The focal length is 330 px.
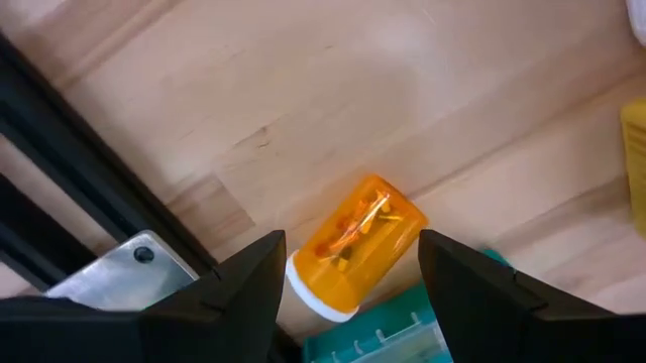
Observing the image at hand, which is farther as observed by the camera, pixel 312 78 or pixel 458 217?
pixel 458 217

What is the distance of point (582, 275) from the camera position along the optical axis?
21.7cm

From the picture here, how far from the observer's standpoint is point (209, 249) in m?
0.192

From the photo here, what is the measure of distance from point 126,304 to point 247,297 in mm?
138

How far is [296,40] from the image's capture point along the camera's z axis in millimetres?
149

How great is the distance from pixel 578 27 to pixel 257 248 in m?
0.178

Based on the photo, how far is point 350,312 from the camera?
165mm

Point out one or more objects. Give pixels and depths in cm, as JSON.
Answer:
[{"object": "orange pill bottle", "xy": [359, 242], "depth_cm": 18.4}, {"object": "teal box", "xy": [405, 328], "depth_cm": 18.3}]

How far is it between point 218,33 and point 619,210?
248mm

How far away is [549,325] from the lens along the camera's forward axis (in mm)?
53

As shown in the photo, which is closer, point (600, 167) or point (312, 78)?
point (312, 78)

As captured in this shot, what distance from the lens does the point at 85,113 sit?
0.157 m

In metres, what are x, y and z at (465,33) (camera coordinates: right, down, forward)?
(0.065, -0.071, 0.152)

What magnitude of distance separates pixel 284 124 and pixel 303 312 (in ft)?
0.411

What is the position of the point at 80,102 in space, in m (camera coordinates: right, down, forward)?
(-0.118, -0.040, 0.155)

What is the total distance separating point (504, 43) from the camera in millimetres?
154

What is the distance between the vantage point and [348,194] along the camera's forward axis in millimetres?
181
